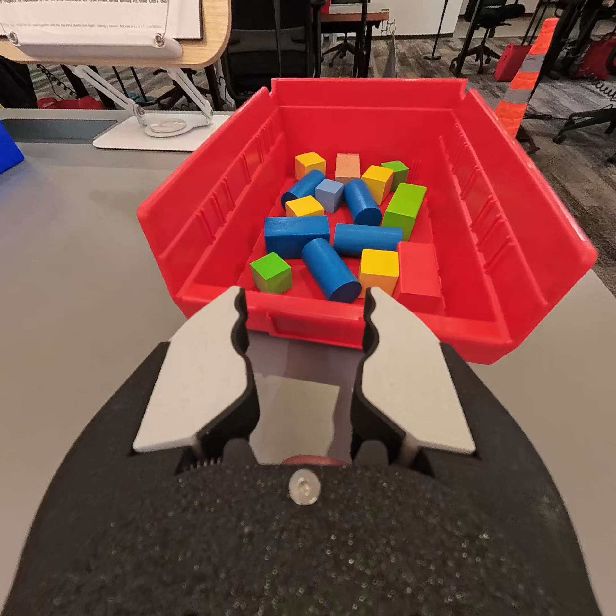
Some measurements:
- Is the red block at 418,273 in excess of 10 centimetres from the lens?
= yes
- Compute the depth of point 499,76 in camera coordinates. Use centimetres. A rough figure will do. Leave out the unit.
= 301
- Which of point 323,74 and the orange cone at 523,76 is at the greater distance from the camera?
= point 323,74
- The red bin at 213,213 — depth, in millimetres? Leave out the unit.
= 198
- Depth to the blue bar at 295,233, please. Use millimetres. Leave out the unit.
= 236
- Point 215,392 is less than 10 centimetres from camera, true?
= yes
